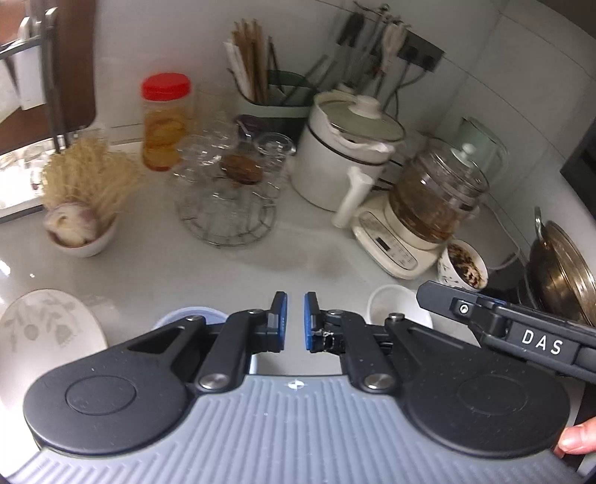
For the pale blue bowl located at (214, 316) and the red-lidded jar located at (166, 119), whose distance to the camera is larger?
the red-lidded jar
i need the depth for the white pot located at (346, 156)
~443 mm
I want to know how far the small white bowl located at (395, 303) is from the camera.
~419 mm
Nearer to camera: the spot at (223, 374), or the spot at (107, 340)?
the spot at (223, 374)
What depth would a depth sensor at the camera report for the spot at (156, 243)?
~384 mm
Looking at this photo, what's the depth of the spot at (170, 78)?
~398 mm
